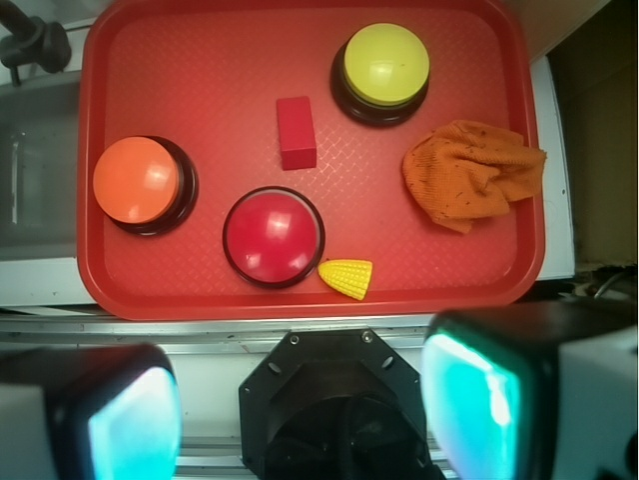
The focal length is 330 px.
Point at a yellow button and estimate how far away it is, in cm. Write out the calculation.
Position in the image: (384, 66)
Edges: (343, 65), (429, 65)
Span in pixels = 429 - 343 = 86 px
Real span ≈ 7.2 cm
Depth = focal length × real span / span in pixels = 330 × 7.2 / 86 = 27.6 cm
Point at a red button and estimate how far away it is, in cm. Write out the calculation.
Position in the image: (271, 234)
Edges: (238, 201), (309, 272)
Span in pixels = √((309 - 238)² + (272 - 201)²) = 100 px
Real span ≈ 8.1 cm
Depth = focal length × real span / span in pixels = 330 × 8.1 / 100 = 26.7 cm
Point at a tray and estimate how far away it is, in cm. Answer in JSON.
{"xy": [300, 300], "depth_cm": 28.3}
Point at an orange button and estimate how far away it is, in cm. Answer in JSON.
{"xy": [137, 180], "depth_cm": 25.7}
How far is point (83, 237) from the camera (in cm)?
27.0
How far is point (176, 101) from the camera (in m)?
0.297
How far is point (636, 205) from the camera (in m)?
0.251
